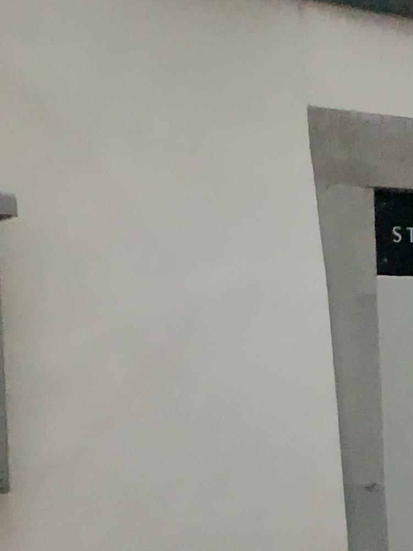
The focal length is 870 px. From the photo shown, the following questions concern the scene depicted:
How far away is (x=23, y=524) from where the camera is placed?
1.72m

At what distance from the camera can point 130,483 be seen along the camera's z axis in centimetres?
196

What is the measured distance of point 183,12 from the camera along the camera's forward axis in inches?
95.1

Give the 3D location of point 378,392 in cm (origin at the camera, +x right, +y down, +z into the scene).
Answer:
(55, 38, 278)

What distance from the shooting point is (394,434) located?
2788 mm

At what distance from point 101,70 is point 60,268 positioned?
510mm

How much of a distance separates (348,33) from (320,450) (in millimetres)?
1349

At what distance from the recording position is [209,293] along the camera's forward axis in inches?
90.7

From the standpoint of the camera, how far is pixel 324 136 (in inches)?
110

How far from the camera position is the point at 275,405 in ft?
7.96

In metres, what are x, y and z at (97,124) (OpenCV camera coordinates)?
(-0.25, -0.35, 2.07)

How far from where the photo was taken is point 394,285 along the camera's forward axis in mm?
2861

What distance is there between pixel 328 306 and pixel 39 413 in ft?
3.81

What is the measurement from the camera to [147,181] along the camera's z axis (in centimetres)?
219

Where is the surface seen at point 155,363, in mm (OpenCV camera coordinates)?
(-123, 212, 2091)
